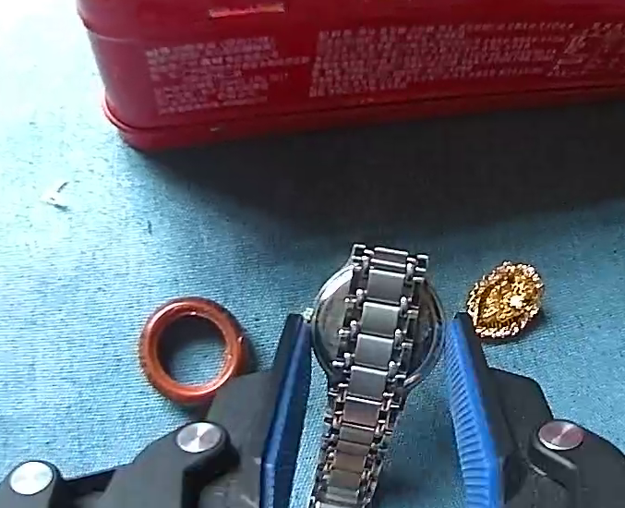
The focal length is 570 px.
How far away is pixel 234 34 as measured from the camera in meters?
0.128

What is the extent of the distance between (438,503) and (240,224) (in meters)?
0.098

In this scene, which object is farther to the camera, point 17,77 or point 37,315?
point 17,77

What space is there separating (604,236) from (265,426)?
0.468ft

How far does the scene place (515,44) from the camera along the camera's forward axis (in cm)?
15.2

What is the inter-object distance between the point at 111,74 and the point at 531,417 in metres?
0.125

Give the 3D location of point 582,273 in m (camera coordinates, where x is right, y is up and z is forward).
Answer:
(0.088, -0.008, 0.171)

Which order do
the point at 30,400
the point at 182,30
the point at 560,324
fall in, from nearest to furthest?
the point at 182,30, the point at 30,400, the point at 560,324

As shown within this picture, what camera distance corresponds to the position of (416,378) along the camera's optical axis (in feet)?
0.410

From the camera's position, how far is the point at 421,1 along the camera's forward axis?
0.421ft

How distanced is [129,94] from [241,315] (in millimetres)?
67

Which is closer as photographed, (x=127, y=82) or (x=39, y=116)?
(x=127, y=82)

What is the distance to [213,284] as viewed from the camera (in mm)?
159

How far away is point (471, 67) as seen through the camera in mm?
159

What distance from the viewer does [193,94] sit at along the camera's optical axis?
14.7 centimetres

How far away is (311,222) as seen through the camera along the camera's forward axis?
169 millimetres

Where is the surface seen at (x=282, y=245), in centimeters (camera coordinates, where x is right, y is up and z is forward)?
(-0.9, 0.2, 16.5)

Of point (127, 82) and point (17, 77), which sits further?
point (17, 77)

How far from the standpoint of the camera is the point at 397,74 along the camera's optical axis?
0.156 meters

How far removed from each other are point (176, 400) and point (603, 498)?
107 millimetres

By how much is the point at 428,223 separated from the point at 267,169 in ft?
0.172

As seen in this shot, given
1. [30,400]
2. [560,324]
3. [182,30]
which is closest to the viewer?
[182,30]

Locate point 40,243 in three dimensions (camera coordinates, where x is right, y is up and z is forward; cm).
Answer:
(-8.3, 0.1, 15.8)
